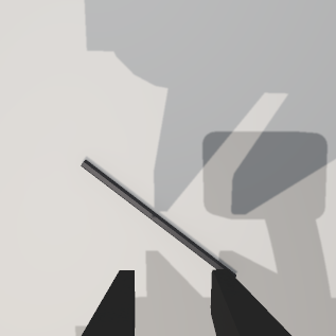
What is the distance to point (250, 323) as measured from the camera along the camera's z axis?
10.4 centimetres

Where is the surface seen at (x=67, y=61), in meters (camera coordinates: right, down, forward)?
(-0.038, -0.041, 0.155)

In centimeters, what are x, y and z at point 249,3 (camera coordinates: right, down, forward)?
(2.9, -5.9, 15.0)

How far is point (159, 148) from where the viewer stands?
0.165m

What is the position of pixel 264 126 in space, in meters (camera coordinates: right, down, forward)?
(0.037, -0.016, 0.163)

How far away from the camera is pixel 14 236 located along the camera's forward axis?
6.91 inches

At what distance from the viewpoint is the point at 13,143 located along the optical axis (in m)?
0.164

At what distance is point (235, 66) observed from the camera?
0.156m

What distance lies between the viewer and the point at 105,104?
16.0 centimetres

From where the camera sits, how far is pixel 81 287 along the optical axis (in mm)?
183

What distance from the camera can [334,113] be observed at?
6.37 inches

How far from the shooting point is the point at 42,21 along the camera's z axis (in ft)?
0.495
